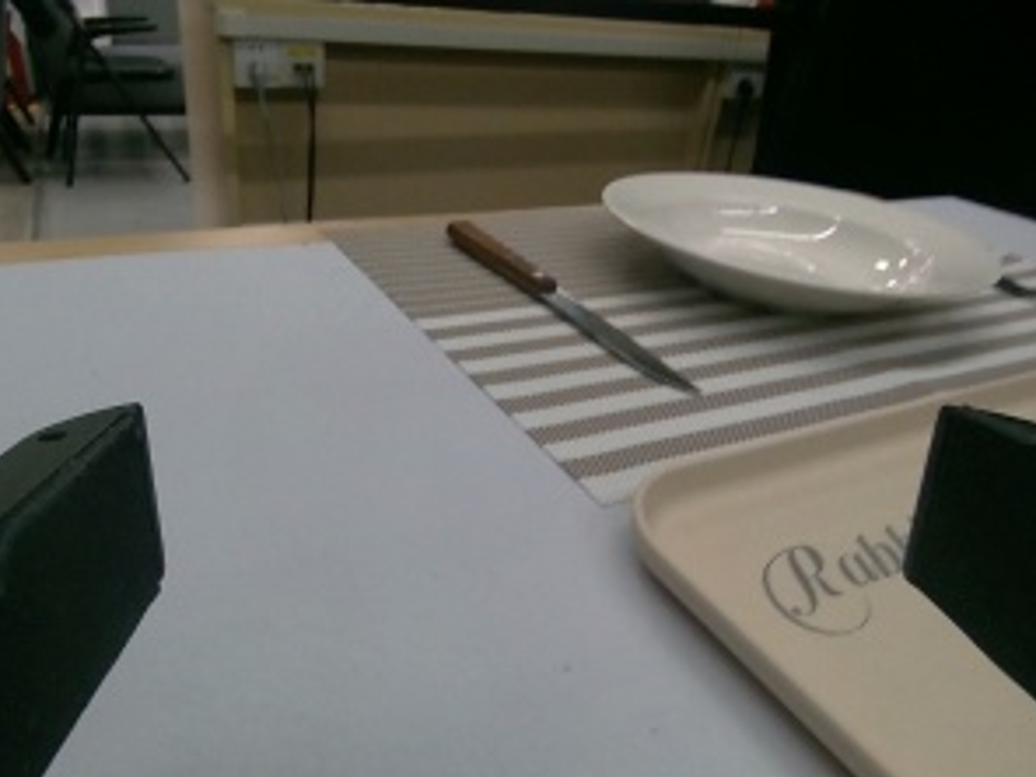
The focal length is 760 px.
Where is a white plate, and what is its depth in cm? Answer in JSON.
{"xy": [792, 246], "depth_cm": 48.6}
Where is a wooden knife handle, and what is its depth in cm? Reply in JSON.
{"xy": [474, 239], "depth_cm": 44.0}
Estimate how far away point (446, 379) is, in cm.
31.5
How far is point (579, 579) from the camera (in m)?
0.218
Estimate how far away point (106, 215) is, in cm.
272.0
